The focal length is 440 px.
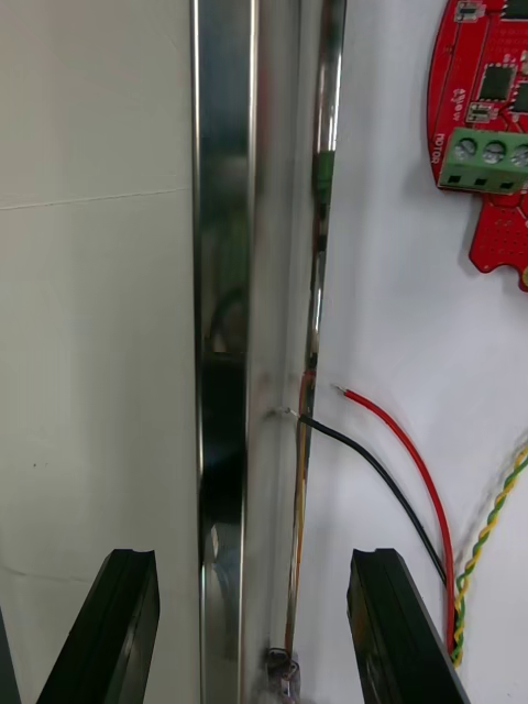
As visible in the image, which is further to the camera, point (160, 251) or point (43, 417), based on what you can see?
point (43, 417)

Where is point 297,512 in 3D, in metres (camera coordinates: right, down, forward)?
(0.013, 0.047, 0.126)

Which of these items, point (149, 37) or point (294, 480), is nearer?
point (149, 37)

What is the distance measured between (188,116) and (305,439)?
0.087m

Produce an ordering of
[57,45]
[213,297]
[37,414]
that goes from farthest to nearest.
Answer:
1. [37,414]
2. [57,45]
3. [213,297]

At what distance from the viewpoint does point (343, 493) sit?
0.407ft

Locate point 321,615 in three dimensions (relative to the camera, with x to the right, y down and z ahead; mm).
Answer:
(22, 85, 139)

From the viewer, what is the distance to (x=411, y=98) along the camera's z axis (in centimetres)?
9.3

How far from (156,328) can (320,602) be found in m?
0.100

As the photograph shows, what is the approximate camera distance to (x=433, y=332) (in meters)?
0.107

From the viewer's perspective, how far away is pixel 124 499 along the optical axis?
5.43 inches

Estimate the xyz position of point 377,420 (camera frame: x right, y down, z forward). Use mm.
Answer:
(33, 18, 116)

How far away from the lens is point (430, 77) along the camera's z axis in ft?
0.297

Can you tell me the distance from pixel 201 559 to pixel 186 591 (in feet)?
0.186

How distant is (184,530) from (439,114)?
0.133 m

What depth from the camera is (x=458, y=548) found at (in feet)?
0.406

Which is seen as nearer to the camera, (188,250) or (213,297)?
(213,297)

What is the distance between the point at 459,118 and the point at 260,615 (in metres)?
0.132

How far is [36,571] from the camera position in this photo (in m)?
0.154

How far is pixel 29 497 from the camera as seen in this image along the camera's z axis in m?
0.144

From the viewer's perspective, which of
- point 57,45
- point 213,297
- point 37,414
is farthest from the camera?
point 37,414

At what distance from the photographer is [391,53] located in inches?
3.59

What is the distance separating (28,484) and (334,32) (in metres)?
0.154
